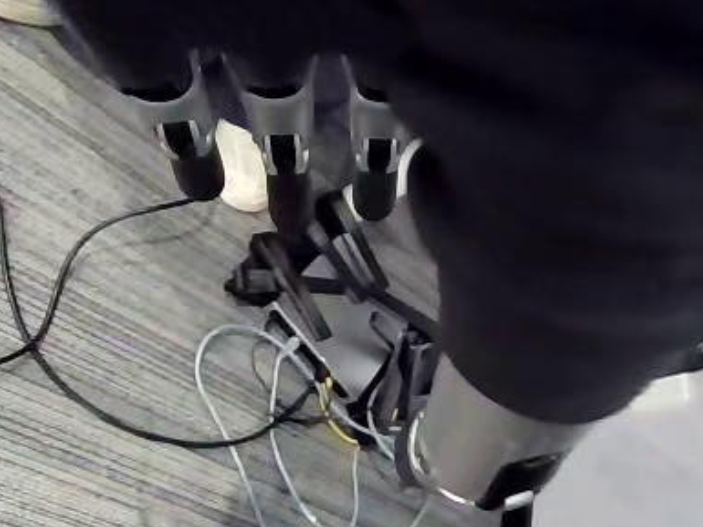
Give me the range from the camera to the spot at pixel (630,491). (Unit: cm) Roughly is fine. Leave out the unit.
70
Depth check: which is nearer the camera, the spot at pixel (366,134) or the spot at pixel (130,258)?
spot at pixel (366,134)
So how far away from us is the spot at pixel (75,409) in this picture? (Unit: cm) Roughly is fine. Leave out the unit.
52
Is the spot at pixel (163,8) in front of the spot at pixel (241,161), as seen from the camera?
yes
